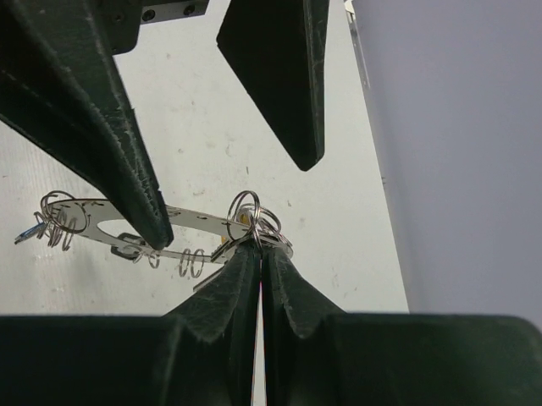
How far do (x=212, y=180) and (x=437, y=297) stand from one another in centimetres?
53.7

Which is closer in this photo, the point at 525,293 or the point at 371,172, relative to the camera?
the point at 525,293

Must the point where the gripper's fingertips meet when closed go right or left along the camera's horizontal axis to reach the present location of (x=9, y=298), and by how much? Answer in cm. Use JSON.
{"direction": "left", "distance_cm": 24.1}

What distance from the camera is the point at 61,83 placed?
86 mm

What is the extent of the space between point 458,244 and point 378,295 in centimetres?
18.5

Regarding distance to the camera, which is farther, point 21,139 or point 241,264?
point 21,139

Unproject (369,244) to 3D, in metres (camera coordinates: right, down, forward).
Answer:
(0.191, 0.081, 0.713)

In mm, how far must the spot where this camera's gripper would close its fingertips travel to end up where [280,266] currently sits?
42

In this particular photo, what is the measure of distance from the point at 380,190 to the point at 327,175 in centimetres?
16.6

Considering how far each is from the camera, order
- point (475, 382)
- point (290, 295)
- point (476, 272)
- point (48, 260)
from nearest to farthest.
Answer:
point (475, 382)
point (290, 295)
point (48, 260)
point (476, 272)

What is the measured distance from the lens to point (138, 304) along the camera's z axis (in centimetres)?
41.4

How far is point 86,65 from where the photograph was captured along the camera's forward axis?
86 millimetres

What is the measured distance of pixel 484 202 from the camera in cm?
67.0

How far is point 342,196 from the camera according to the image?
2.255ft

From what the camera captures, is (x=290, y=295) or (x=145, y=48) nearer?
(x=290, y=295)

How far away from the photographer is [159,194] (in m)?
0.108

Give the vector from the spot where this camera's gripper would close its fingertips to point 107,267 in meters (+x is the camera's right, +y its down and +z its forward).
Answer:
(-0.175, 0.053, 0.251)

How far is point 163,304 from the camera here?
1.420 ft

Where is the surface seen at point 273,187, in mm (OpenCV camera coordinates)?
(5, -25, 582)

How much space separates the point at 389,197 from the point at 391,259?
13.7 centimetres

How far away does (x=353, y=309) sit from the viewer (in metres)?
0.648

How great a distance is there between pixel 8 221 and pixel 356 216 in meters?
0.546

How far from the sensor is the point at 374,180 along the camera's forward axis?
0.767 meters

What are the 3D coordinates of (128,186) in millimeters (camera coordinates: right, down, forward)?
(-39, -5, 101)

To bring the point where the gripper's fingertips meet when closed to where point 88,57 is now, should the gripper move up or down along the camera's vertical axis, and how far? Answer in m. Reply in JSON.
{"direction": "up", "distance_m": 0.052}

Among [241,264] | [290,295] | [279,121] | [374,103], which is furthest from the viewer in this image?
[374,103]

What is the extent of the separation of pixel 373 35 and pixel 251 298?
2.830 feet
